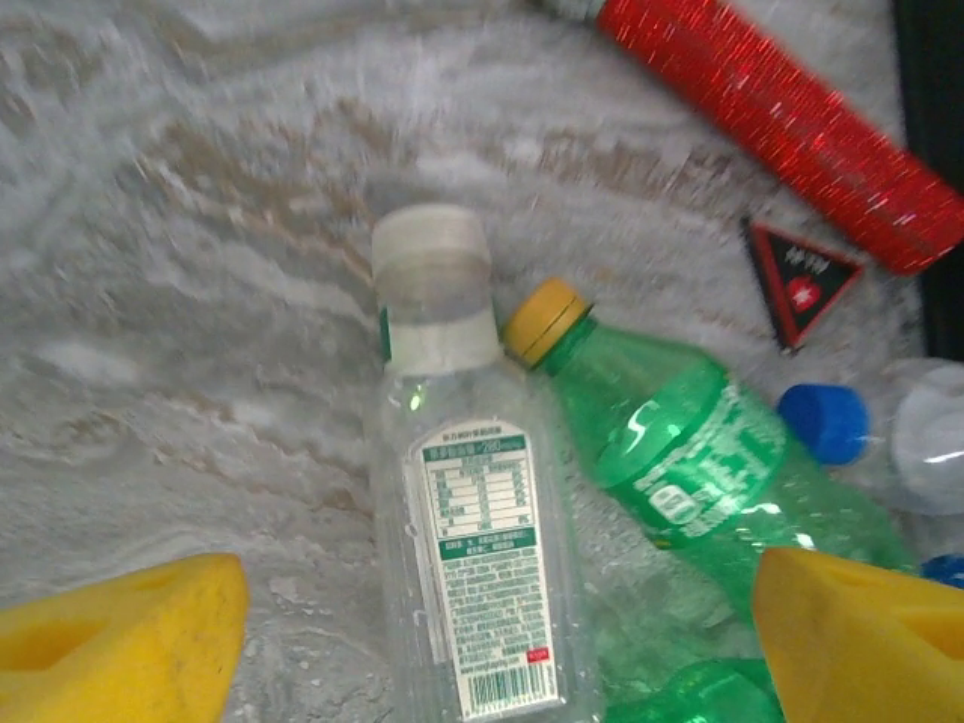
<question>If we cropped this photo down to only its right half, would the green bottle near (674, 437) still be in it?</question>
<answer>yes</answer>
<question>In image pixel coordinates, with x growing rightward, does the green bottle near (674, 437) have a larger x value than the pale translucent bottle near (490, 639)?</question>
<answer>yes</answer>
